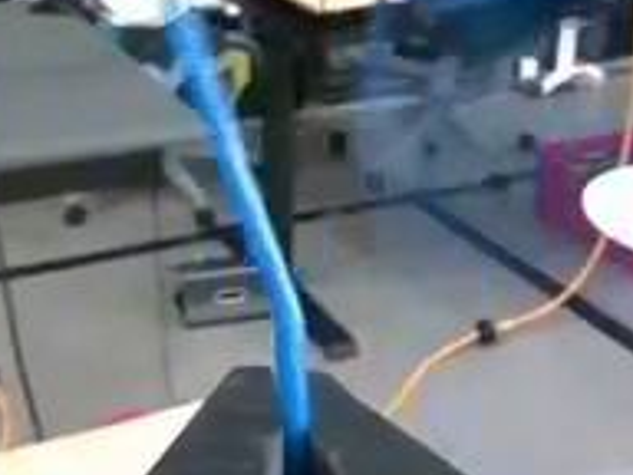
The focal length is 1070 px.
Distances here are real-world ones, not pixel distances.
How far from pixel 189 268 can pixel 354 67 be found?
115.6 cm

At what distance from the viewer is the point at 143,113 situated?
3.357 feet

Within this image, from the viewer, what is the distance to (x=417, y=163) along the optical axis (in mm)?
3528

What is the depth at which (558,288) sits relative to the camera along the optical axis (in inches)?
112.02

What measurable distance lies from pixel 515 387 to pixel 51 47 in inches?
59.85

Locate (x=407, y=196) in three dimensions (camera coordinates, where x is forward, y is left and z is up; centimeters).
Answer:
(338.6, -26.9, 12.9)

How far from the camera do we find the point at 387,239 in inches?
121.79

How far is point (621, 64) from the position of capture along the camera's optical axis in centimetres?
414.7

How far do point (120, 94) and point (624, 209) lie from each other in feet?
2.953

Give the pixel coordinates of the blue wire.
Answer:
[245,202]

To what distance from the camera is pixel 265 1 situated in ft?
7.800

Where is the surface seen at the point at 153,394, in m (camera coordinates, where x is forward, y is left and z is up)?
(2.355, 0.369, -0.349)

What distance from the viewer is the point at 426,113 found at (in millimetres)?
3684

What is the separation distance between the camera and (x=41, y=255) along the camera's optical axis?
2.921 m
